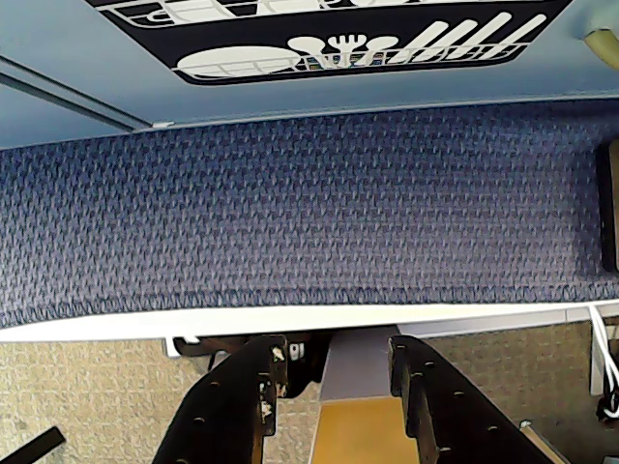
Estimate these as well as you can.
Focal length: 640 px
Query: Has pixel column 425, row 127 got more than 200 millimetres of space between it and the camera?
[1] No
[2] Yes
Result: 2
